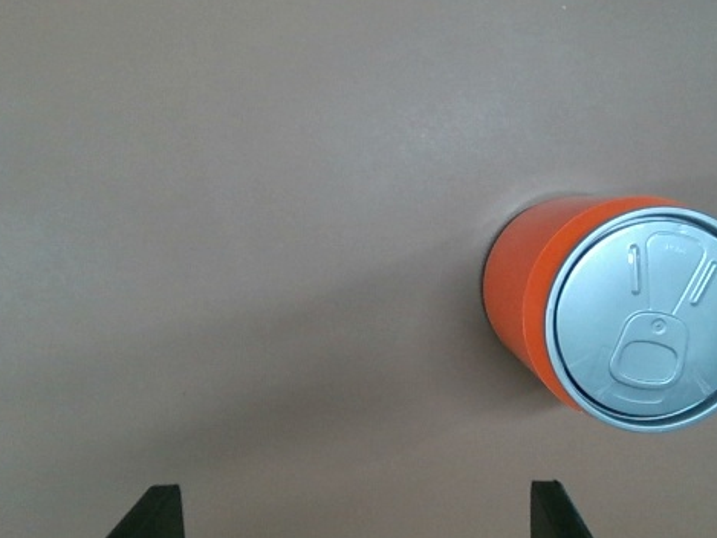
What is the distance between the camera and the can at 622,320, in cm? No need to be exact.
About 41 cm.
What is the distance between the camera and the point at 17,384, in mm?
About 648 mm.
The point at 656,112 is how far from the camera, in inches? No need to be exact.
About 23 in.
